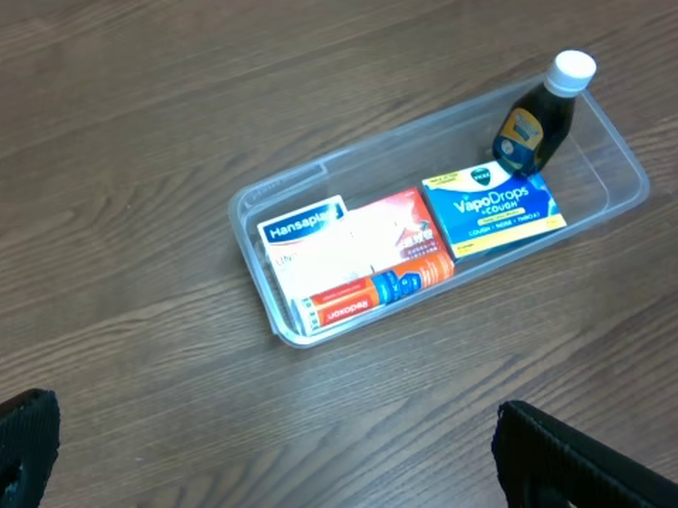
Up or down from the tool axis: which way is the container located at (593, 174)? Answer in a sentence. To aim directly at the container located at (593, 174), the end effector must shift, in its own frame, down.
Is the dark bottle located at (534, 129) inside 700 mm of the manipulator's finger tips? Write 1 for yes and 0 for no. 1
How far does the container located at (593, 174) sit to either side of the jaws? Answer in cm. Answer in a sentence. The side offset from the fingertips to the container located at (593, 174) works out to 27.8 cm right.
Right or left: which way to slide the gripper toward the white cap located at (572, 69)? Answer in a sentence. For alignment with the white cap located at (572, 69), the direction of travel is right.
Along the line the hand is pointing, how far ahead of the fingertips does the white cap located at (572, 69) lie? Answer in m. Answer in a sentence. Along where the gripper points, the separation between its tips and the white cap located at (572, 69) is 0.297 m.
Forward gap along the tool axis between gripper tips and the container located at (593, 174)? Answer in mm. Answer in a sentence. The approach-axis offset between the TCP and the container located at (593, 174) is 316 mm.
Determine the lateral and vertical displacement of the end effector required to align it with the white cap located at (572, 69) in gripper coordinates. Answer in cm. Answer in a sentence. To line the gripper up with the white cap located at (572, 69) in its own frame, it should move 22.3 cm right and 4.7 cm up.
